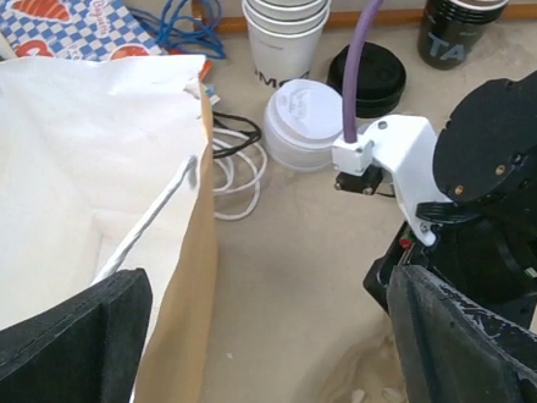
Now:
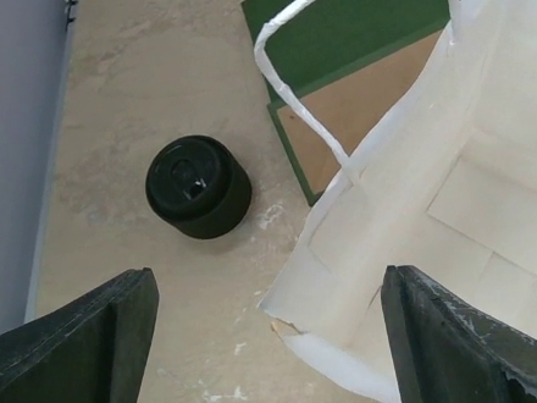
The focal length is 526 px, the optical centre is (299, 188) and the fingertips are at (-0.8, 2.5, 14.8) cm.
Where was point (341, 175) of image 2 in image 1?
out of view
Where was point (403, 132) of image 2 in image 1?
out of view
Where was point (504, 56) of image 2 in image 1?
[56, 147]
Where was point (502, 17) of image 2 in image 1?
[18, 119]
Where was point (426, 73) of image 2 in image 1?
out of view
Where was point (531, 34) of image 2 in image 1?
[57, 125]
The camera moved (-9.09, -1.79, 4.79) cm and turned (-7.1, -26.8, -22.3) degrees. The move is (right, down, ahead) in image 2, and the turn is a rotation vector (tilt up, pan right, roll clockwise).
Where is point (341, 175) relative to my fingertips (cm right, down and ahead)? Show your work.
In image 1: out of view, so can't triangulate
Estimated depth ≈ 22.0 cm
Right of the camera = (x - centre x) * depth / focal length = (341 - 299) * 22.0 / 526 = 1.8 cm
Down from the camera = (y - centre y) * depth / focal length = (175 - 188) * 22.0 / 526 = -0.5 cm
Offset = (right, down, depth) - fingertips = (1.8, -0.5, 22.0) - (-0.8, 2.5, 14.8) = (2.6, -3.0, 7.2) cm
Between the fingers? no
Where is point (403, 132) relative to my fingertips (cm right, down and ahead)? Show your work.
In image 1: out of view, so can't triangulate
Estimated depth ≈ 24.7 cm
Right of the camera = (x - centre x) * depth / focal length = (403 - 299) * 24.7 / 526 = 4.9 cm
Down from the camera = (y - centre y) * depth / focal length = (132 - 188) * 24.7 / 526 = -2.6 cm
Offset = (right, down, depth) - fingertips = (4.9, -2.6, 24.7) - (-0.8, 2.5, 14.8) = (5.7, -5.1, 9.9) cm
Between the fingers? no
